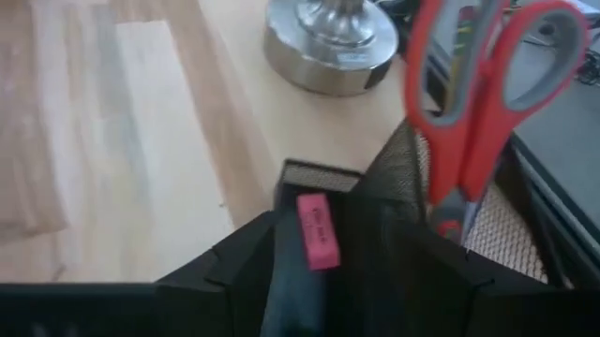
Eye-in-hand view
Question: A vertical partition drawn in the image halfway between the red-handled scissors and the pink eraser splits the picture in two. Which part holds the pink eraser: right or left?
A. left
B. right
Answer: A. left

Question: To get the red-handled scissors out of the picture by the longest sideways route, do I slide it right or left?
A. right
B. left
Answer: B. left

